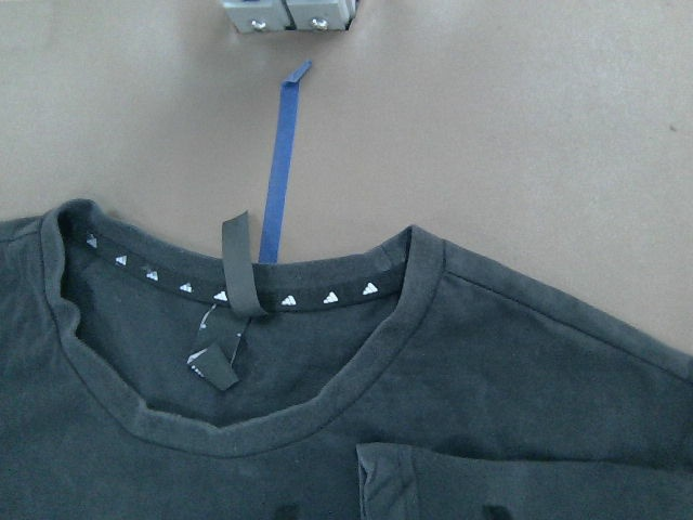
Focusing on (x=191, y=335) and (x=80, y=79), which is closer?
(x=191, y=335)

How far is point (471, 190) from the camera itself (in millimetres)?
240

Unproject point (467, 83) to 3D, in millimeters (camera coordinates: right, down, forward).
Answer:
(60, -87, 250)

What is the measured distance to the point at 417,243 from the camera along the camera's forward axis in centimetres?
22.6

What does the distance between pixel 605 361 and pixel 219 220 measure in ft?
0.633

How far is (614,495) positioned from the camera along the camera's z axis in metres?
0.201

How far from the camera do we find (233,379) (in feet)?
0.774

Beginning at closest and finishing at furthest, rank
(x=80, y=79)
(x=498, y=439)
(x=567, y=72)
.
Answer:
(x=498, y=439) → (x=567, y=72) → (x=80, y=79)

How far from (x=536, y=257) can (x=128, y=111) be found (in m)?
0.230

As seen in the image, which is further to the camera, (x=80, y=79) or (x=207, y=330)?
(x=80, y=79)

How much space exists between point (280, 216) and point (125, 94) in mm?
119

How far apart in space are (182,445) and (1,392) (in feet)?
0.346

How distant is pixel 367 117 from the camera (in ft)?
0.838

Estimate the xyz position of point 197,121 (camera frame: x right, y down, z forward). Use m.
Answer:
(-0.081, -0.074, 0.271)

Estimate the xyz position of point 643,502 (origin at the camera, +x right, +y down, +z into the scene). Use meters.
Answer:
(0.118, 0.097, 0.198)

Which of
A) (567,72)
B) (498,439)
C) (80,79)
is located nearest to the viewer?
(498,439)

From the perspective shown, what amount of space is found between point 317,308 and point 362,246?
37mm

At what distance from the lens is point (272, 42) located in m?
0.271

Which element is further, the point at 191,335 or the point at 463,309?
the point at 191,335

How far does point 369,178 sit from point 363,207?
15mm

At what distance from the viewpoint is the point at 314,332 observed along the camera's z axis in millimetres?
234

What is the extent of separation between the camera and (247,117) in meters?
0.267

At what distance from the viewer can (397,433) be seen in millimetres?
221
